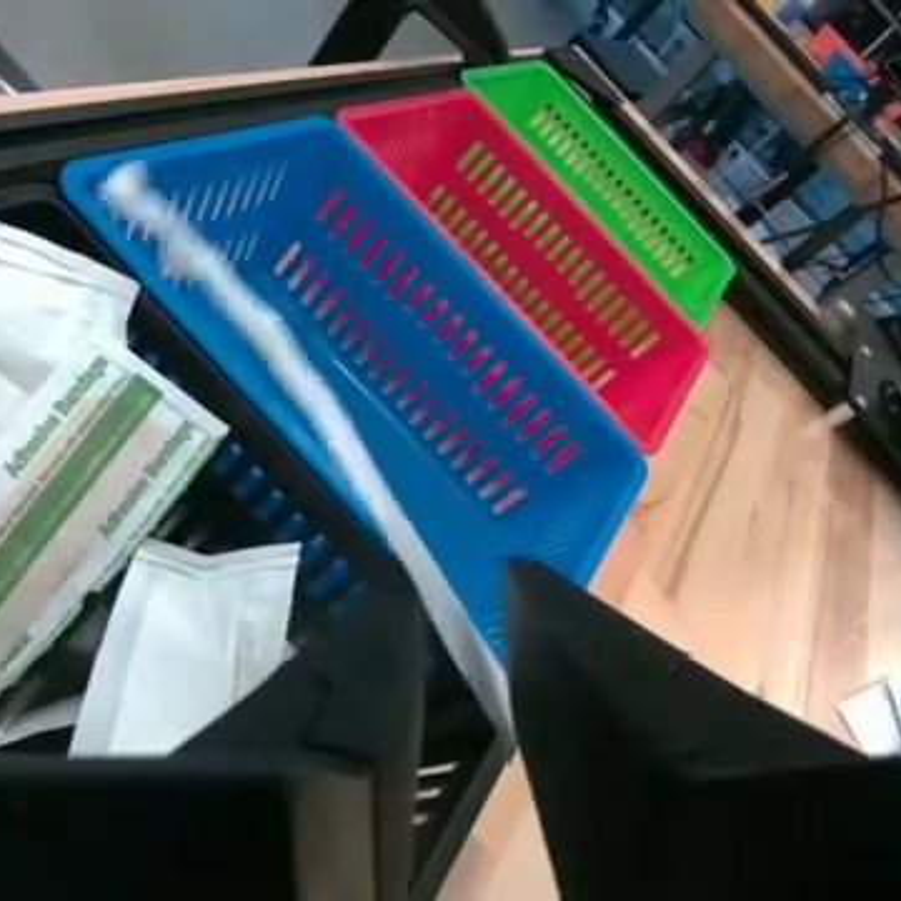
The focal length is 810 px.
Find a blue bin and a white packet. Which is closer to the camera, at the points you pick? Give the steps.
Blue bin: at (506, 459), depth ~ 27.4 cm
White packet: at (196, 629), depth ~ 14.3 cm
Comparison: 14.3 < 27.4
Closer: white packet
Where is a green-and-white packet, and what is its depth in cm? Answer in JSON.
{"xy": [68, 491], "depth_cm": 15.3}
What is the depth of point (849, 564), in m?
0.45
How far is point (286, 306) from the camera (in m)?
0.28
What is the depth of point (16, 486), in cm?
15.0
